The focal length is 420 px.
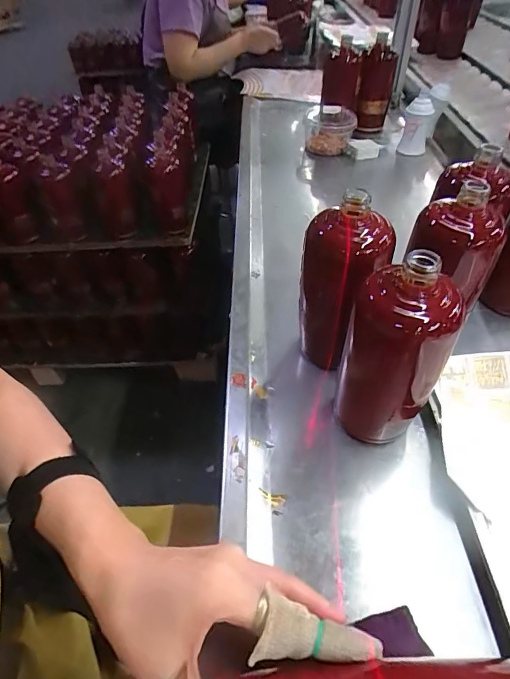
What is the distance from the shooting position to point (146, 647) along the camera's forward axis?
0.741 ft

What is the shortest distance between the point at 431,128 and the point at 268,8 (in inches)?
45.38

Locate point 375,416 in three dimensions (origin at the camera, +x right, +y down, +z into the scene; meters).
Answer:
(0.120, 0.076, 0.419)

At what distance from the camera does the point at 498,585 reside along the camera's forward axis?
0.318m

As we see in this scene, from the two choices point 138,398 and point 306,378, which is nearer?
point 306,378

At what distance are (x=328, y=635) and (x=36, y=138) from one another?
122.3 cm

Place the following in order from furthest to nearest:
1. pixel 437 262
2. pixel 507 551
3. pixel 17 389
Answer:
pixel 17 389
pixel 507 551
pixel 437 262

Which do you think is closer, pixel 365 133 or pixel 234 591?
pixel 234 591

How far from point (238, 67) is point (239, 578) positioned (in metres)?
1.387

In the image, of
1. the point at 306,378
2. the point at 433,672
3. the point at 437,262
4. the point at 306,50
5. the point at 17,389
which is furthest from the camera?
the point at 306,50

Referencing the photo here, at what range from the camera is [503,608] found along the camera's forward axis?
12.14 inches

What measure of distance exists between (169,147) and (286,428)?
78.7cm

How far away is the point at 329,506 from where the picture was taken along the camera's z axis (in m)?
0.370

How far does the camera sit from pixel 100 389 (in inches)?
49.72

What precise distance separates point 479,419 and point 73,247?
0.938 metres

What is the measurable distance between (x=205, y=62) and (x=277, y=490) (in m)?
1.432

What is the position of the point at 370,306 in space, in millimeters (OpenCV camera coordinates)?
(91, -26, 332)

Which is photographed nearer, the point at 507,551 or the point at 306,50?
the point at 507,551

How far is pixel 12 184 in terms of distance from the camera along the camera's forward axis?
939 mm

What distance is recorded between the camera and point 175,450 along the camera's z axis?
123.9cm

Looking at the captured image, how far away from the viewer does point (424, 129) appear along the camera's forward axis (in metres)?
0.918

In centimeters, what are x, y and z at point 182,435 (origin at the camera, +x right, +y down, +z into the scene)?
(-21.5, 28.7, 125.6)

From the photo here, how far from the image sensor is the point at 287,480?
1.272ft
